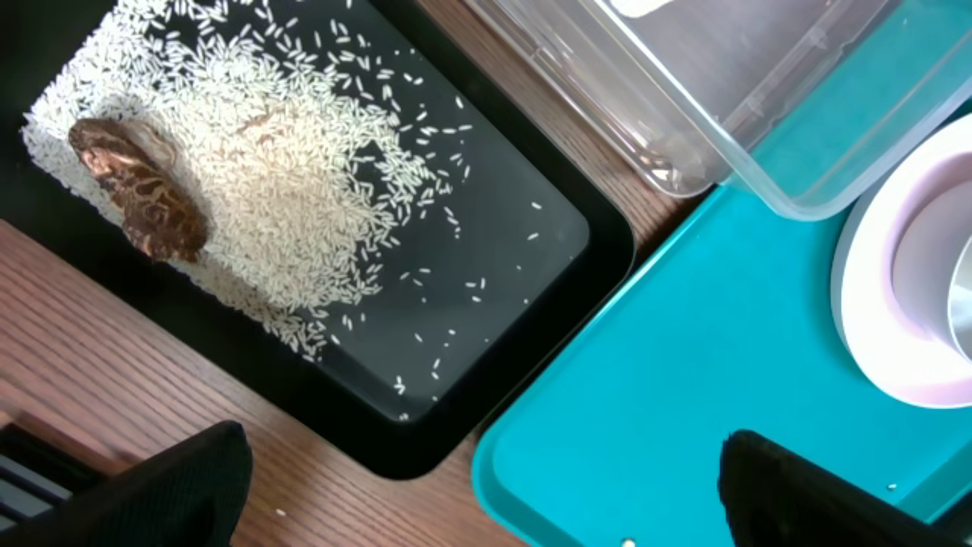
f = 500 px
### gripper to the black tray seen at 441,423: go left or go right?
left

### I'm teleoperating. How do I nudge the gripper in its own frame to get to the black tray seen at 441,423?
Left by 0.027m; down by 0.135m; forward by 0.152m

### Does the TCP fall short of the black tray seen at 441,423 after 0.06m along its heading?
Yes

